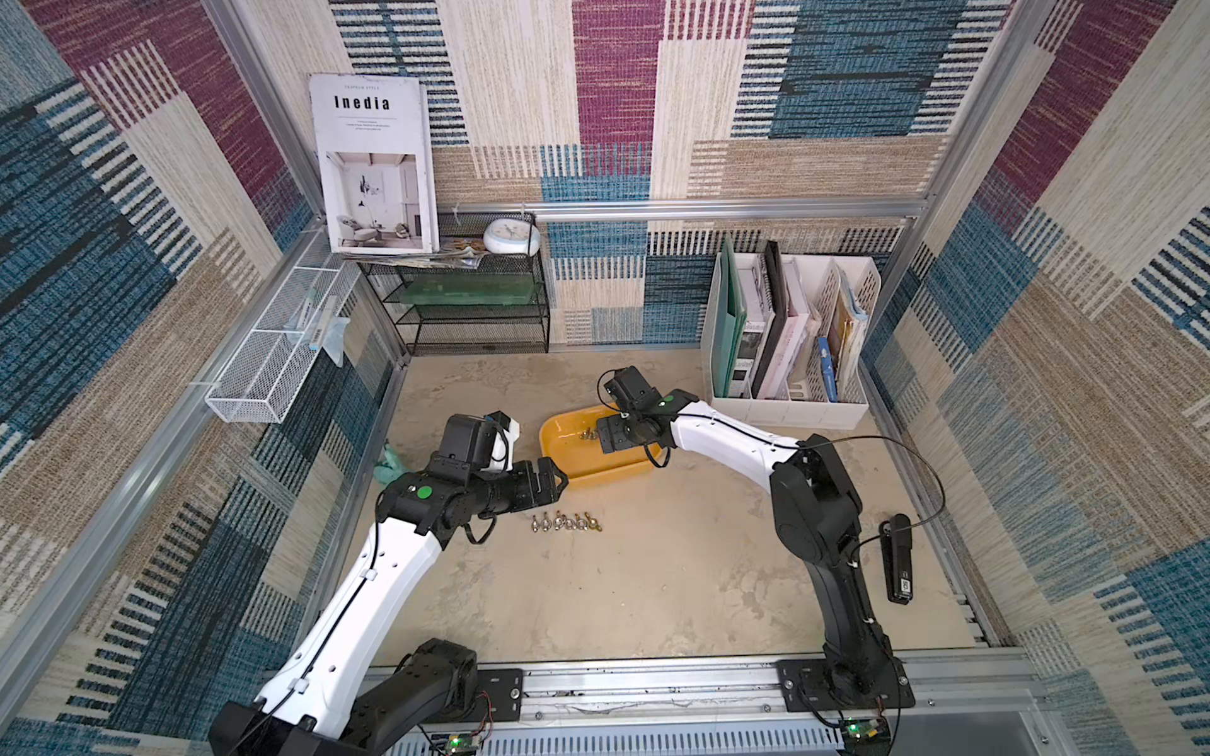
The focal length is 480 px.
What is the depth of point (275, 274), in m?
0.806
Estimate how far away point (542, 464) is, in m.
0.685
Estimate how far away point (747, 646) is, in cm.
79.9
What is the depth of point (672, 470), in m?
1.003
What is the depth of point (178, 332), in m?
0.630
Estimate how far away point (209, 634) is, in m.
0.676
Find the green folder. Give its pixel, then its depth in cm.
(730, 326), 85.6 cm
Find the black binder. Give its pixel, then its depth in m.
(771, 249), 0.972 m
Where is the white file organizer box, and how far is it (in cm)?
(794, 335), 95.8 cm
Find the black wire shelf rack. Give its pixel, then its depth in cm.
(433, 298), 95.1 cm
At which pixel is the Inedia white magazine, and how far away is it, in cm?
(380, 195), 80.0 cm
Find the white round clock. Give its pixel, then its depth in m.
(501, 234), 0.918 m
